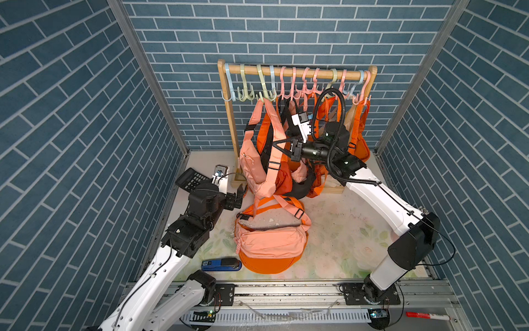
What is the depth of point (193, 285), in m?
0.63
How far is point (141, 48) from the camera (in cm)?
81.6
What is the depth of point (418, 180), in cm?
94.2
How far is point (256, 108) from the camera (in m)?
0.73
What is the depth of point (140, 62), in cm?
84.0
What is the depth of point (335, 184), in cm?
96.4
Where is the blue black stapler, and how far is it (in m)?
(207, 264), 0.788 m
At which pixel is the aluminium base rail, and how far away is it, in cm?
(383, 304), 73.0 cm
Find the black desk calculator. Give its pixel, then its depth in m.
(191, 180), 1.062 m
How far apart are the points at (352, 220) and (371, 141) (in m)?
0.54
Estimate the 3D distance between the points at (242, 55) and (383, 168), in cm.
99.3
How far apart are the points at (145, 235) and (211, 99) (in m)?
0.69
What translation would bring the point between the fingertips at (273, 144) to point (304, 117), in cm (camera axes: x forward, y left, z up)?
-6.4, -9.2, 7.1
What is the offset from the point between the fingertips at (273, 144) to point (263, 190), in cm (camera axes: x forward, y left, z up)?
8.3, 3.7, -16.2
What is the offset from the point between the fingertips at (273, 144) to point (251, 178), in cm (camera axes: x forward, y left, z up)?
13.2, 8.7, -11.9
